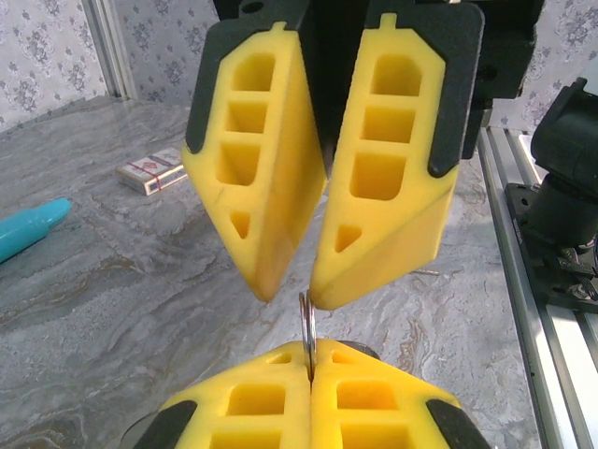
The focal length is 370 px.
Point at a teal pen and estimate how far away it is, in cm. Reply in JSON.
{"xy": [25, 226], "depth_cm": 34.5}
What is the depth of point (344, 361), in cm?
8.0
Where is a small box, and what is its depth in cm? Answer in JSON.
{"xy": [159, 170], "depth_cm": 44.6}
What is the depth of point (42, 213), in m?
0.361
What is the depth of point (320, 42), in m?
0.109
